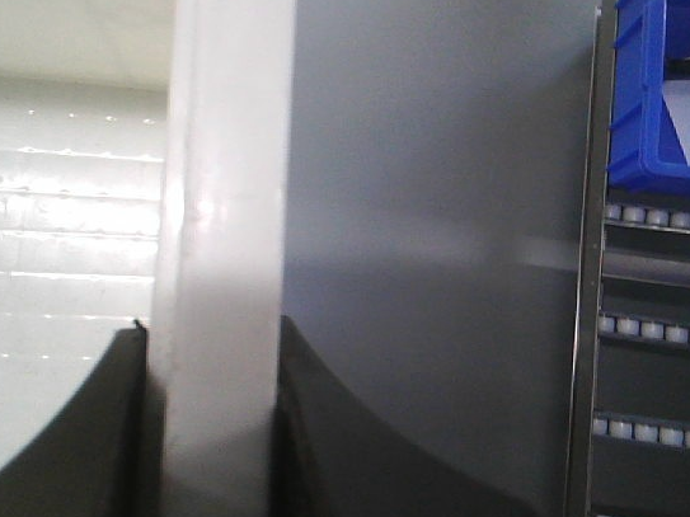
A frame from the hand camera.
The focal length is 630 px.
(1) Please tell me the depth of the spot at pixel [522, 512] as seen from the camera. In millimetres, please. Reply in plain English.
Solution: 65 mm from the camera.
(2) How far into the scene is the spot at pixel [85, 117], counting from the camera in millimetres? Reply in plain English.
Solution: That's 288 mm.
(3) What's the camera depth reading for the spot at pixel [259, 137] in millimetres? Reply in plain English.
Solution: Around 90 mm.
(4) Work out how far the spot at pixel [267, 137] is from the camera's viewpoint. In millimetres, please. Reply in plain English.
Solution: It's about 91 mm away.
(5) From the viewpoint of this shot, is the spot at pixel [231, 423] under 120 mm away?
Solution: Yes.
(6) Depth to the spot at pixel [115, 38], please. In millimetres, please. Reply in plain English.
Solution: I'd estimate 236 mm.
